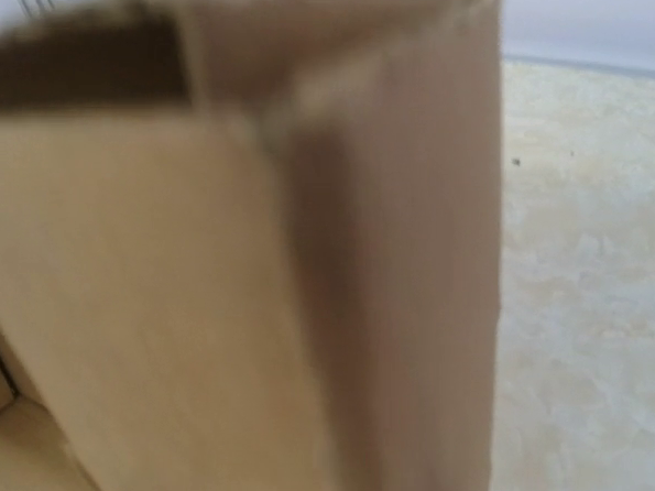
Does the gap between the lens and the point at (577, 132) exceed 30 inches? no
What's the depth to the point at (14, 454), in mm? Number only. 265
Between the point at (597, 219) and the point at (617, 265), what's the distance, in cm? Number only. 3.8
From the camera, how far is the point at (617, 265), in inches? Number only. 12.2
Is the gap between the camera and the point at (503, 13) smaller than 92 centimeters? yes
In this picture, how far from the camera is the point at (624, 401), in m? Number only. 0.257
